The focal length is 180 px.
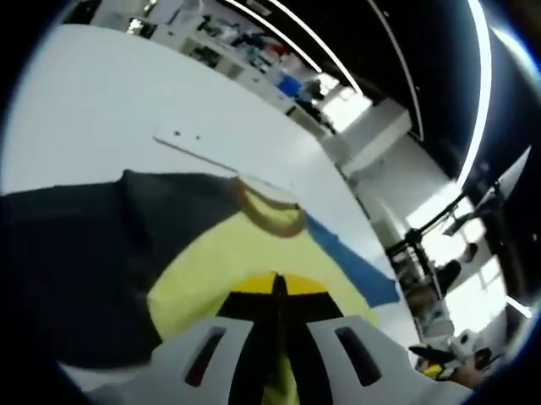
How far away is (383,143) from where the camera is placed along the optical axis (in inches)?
139.32

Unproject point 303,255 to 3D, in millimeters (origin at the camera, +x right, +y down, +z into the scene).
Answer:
(33, 76, 228)

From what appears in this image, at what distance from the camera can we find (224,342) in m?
0.045

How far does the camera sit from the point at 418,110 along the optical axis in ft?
8.412

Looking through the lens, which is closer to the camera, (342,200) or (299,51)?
(342,200)

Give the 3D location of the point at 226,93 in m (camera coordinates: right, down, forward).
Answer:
(-0.155, -0.319, 0.464)

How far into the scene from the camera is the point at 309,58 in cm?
466.0

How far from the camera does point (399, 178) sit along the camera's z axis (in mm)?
3720

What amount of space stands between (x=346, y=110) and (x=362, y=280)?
5.253m

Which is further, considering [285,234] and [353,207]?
[353,207]

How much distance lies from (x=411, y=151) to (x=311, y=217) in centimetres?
490.2

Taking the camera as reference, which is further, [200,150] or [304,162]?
[304,162]

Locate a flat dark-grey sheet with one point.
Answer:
(75, 253)

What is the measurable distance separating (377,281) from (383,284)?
0.044 m

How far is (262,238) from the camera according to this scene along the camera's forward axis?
0.648 ft

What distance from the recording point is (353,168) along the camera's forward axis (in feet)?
12.676

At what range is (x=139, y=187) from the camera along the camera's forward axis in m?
0.119

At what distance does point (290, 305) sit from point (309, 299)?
0.011 metres
